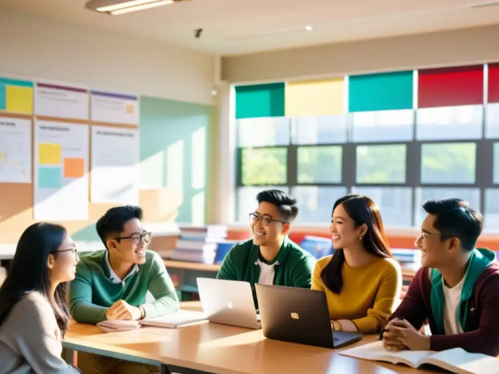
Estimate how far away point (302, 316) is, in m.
2.521
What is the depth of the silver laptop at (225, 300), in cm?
286.3
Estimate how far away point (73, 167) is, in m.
5.707
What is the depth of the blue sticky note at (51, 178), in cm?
553.5
